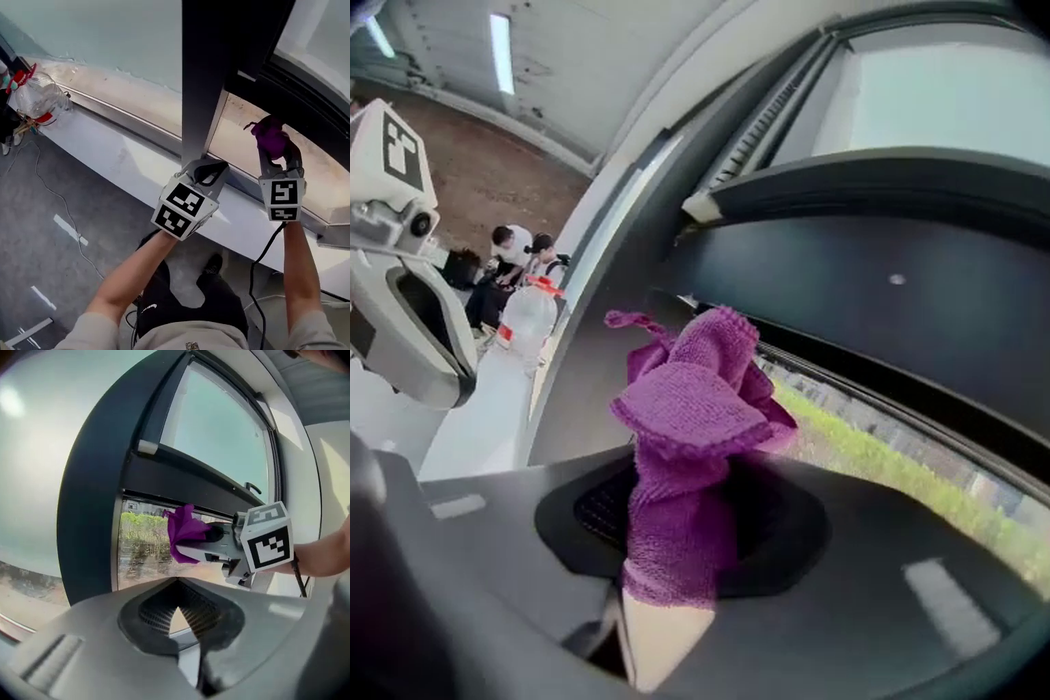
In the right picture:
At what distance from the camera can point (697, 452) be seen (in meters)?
0.06

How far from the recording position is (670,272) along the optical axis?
0.17 m

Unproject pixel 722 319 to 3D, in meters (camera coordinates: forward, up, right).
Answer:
(0.092, 0.014, 0.010)

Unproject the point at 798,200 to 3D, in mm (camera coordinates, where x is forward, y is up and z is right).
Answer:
(101, 89, 60)

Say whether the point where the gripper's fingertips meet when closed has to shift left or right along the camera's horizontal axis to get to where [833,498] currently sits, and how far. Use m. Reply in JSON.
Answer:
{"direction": "right", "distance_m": 0.051}

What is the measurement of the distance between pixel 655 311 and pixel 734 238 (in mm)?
105

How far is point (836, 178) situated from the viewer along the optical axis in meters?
0.08

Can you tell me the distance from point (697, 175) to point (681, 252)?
0.09m

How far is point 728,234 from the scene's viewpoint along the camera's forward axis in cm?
13.7

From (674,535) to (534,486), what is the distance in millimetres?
46

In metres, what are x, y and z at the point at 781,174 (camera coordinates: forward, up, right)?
(0.095, 0.103, 0.049)

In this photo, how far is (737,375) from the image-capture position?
0.307 feet

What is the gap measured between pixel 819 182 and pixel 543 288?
1093 millimetres

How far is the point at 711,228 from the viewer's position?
152mm

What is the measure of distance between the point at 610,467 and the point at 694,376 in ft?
0.15

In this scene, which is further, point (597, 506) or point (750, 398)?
point (750, 398)

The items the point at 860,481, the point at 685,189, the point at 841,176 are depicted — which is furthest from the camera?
the point at 685,189

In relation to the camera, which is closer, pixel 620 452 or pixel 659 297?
pixel 620 452

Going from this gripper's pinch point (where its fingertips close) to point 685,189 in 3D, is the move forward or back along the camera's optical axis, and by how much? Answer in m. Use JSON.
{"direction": "forward", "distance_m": 0.059}

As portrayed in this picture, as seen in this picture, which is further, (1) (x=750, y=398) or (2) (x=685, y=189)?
(2) (x=685, y=189)

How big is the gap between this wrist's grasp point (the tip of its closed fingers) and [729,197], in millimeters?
171

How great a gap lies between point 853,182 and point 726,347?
10.9cm

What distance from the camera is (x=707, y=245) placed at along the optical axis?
0.488 ft

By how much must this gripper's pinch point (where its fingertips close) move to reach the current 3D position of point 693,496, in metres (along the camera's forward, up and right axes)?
(-0.048, 0.002, 0.010)

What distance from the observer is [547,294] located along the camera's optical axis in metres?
0.82

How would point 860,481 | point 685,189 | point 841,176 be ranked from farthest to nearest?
1. point 685,189
2. point 841,176
3. point 860,481

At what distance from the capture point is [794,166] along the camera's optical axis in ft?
0.28
